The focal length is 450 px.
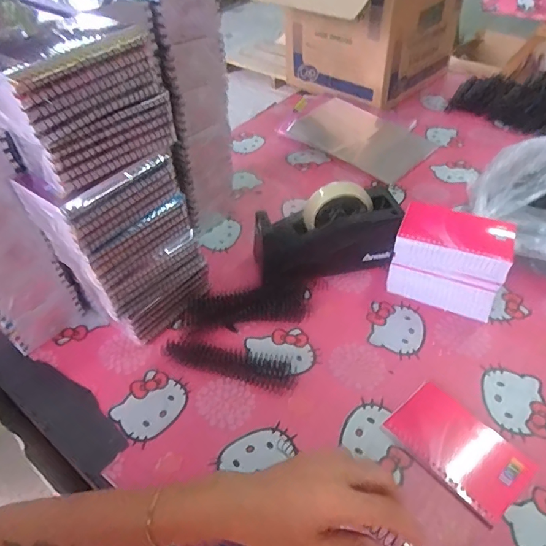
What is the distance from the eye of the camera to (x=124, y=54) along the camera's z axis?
40.3 centimetres

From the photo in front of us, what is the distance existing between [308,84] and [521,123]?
1.611 feet

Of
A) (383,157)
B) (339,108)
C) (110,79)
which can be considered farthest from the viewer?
(383,157)

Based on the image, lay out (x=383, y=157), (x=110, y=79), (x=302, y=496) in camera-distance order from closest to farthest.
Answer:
(x=302, y=496), (x=110, y=79), (x=383, y=157)

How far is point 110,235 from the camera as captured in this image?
46.8 centimetres

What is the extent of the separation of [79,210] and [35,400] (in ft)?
0.856

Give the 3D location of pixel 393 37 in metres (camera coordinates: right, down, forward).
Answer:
(0.249, -0.485, 0.935)

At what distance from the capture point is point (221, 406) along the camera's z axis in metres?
0.514

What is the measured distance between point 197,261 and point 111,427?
22.1 cm

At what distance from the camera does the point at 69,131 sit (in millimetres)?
390

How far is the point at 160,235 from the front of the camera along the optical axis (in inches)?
20.71

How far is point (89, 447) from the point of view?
487mm

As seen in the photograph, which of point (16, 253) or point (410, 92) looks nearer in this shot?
point (16, 253)

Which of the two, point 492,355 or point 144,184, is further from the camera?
point 492,355

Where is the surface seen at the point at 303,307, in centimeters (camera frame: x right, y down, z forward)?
(4.2, 4.6, 61.5)

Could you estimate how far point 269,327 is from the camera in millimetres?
592

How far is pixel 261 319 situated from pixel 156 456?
0.209 metres

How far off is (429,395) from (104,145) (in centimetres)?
43.2

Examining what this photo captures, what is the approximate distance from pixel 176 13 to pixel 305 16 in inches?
23.20

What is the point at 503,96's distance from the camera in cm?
98.9

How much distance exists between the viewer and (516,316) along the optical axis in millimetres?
597

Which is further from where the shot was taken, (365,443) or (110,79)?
(365,443)

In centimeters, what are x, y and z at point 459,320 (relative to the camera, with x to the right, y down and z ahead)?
(24.5, 6.2, 59.5)
